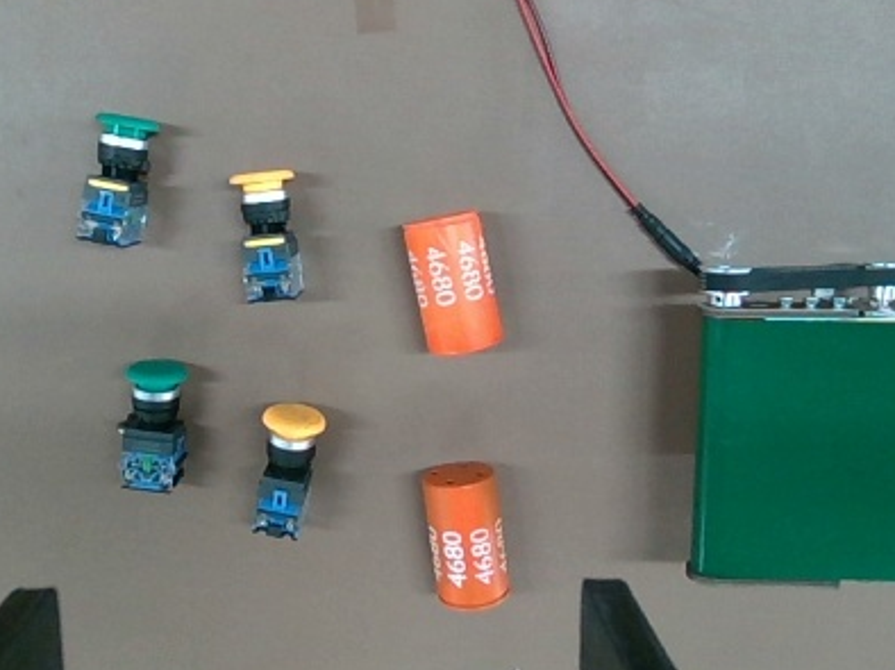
Input: Please report the distance between the fingertips and the orange cylinder at [462, 498]. Answer in inches. Digits only.
Output: 14.7
